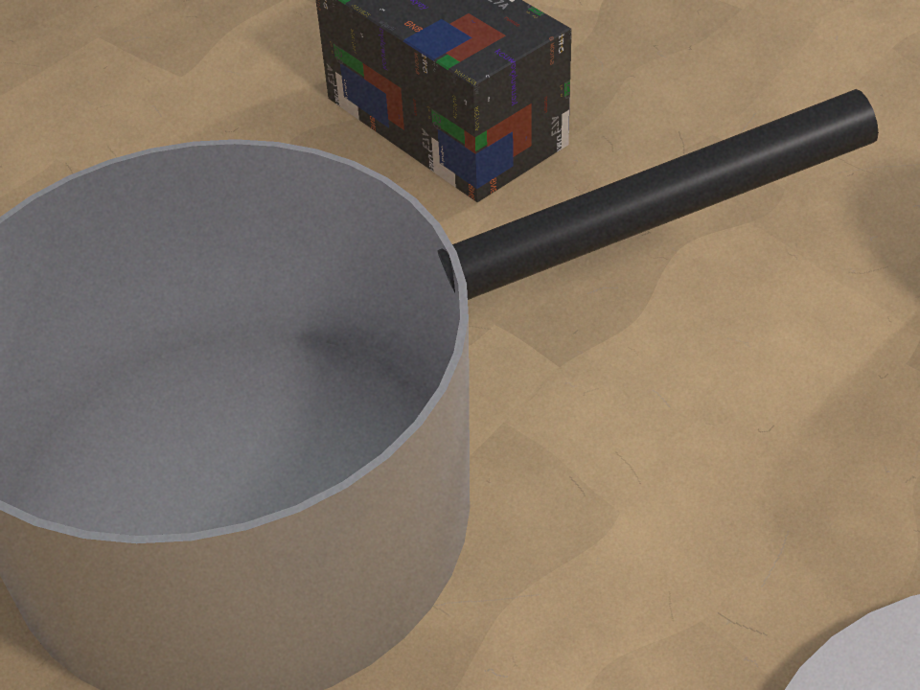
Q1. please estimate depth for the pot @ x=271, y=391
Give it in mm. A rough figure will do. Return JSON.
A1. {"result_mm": 636}

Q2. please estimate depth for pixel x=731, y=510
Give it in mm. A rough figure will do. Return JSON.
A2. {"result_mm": 588}

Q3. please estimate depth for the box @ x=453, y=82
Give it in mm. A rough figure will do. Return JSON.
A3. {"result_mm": 680}

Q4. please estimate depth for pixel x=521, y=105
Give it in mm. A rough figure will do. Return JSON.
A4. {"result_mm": 704}

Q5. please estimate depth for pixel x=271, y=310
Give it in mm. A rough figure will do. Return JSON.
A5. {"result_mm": 647}

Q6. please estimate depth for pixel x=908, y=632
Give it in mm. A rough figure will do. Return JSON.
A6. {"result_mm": 529}

